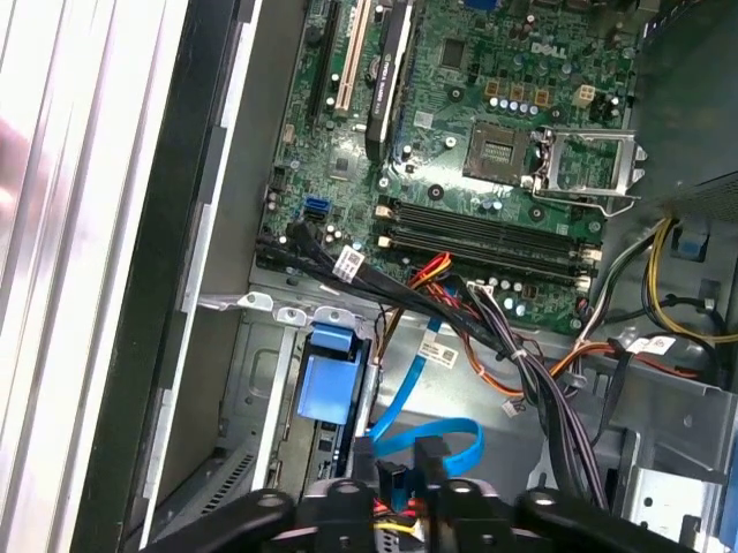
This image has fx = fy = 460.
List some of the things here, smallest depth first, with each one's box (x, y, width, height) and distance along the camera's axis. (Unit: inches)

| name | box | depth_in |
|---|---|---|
| blue flat cable | [375, 418, 109, 59] | 6.8 |
| blue plastic latch | [310, 324, 43, 29] | 7.5 |
| blue plastic latch | [298, 354, 63, 71] | 7.6 |
| black cable bundle | [257, 221, 351, 288] | 9.1 |
| blue flat cable | [367, 319, 73, 122] | 11.1 |
| metal computer case | [126, 0, 610, 548] | 12.3 |
| yellow cable | [647, 219, 91, 124] | 12.3 |
| black memory slot | [390, 230, 188, 55] | 12.7 |
| black memory slot | [389, 199, 190, 58] | 12.8 |
| black memory slot | [308, 0, 33, 124] | 13.1 |
| metal CPU socket bracket | [521, 128, 126, 90] | 13.1 |
| black cable bundle | [603, 294, 125, 40] | 13.3 |
| green motherboard | [263, 0, 374, 333] | 13.3 |

